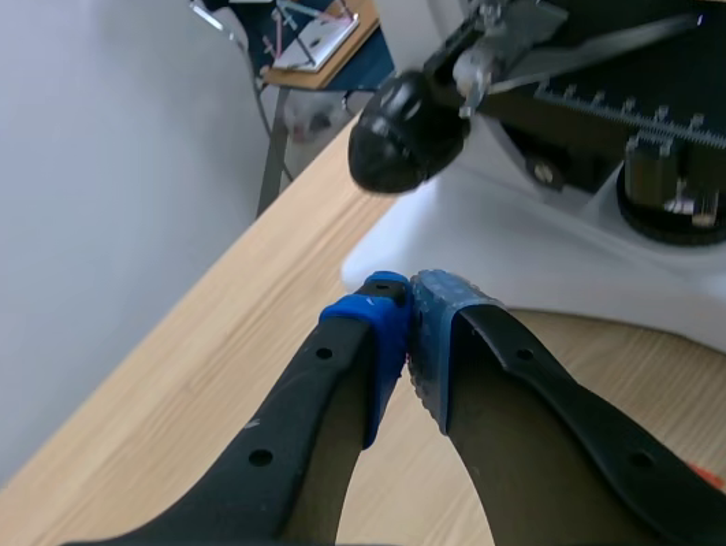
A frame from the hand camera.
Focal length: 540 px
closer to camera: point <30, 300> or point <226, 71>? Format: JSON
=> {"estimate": "point <30, 300>"}
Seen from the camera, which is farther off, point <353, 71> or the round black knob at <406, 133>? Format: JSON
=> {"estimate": "point <353, 71>"}
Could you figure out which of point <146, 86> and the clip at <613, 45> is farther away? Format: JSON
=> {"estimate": "point <146, 86>"}
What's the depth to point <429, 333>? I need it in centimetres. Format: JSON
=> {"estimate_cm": 12}
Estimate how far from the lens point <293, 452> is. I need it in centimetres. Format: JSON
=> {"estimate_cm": 7}
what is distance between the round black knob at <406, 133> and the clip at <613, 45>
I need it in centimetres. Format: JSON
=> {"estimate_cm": 11}
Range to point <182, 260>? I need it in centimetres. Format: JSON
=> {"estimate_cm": 139}
